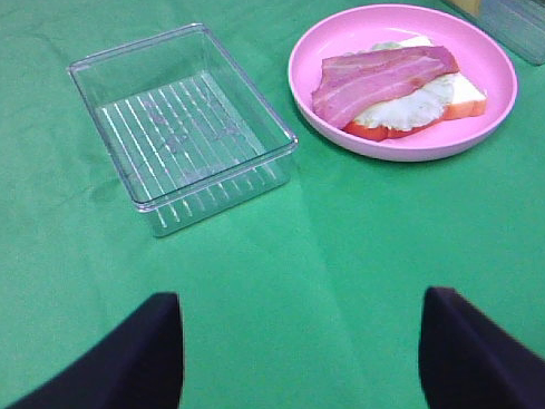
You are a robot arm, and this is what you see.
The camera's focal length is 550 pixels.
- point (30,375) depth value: 14.7 inches.
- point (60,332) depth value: 15.4 inches.
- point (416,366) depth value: 14.3 inches.
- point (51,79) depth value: 22.0 inches.
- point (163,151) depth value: 19.4 inches.
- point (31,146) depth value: 19.8 inches.
